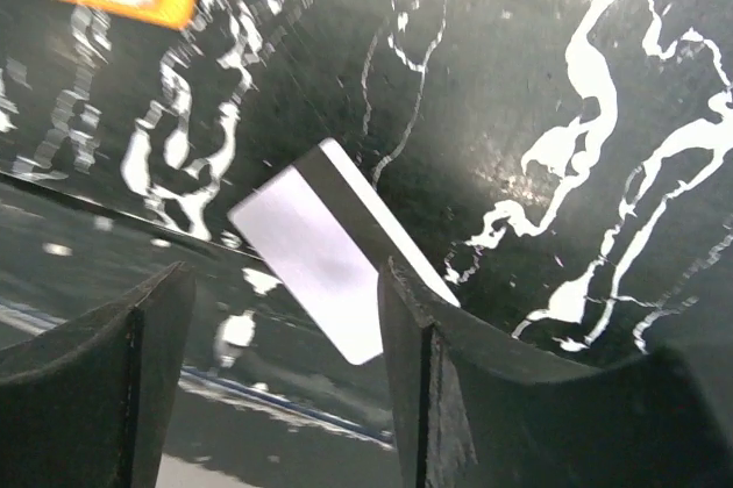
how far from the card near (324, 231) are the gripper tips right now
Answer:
roughly 54 mm
